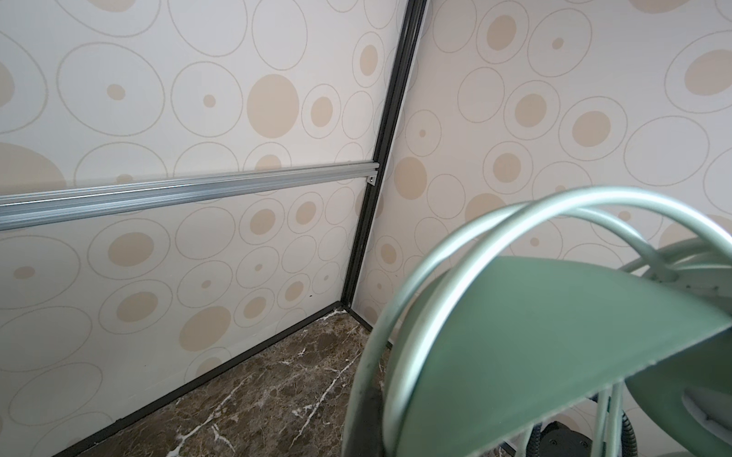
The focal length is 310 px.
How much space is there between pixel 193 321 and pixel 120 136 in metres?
0.367

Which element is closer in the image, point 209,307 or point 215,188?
point 215,188

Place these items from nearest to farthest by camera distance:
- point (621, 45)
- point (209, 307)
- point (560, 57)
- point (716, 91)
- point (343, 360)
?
point (716, 91)
point (621, 45)
point (560, 57)
point (209, 307)
point (343, 360)

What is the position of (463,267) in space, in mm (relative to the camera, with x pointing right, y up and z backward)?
(25, -9, -77)

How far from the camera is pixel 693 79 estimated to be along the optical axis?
0.432 m

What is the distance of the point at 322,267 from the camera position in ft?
2.921

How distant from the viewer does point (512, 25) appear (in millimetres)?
583

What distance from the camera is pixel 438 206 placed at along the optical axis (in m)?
0.764

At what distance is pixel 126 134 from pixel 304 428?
0.579 metres

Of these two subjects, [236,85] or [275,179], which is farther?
[275,179]

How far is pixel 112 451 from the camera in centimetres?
55.8

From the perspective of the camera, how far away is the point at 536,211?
0.260 feet

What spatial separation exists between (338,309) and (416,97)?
61.5cm

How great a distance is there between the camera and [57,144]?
0.396m

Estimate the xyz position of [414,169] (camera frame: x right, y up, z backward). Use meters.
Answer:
(0.128, 0.143, -0.793)

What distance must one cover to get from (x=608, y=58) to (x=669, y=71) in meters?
0.088

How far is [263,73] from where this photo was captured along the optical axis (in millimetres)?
530

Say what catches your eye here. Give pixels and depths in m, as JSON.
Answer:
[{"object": "green headband", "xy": [548, 335], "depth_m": 0.067}]
